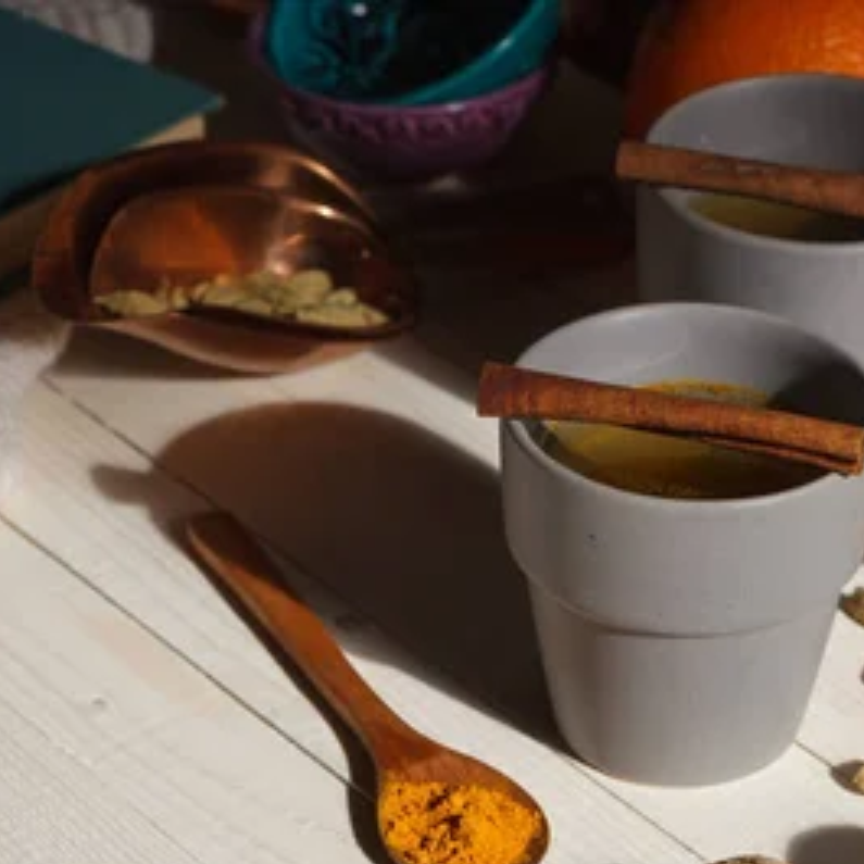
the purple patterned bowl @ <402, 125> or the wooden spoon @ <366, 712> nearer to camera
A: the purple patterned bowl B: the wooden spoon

B

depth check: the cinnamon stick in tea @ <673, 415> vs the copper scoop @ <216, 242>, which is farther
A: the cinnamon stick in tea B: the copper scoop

B

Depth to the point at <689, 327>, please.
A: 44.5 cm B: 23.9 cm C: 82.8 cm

C

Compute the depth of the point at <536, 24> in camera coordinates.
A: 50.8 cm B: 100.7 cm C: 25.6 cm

B

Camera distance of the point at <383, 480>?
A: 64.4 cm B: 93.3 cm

B

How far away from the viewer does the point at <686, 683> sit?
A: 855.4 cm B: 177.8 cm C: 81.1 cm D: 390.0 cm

C

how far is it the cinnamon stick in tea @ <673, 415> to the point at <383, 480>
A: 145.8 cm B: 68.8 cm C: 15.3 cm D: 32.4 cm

C

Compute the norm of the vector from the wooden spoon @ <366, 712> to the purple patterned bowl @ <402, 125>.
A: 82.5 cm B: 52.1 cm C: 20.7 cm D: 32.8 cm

C

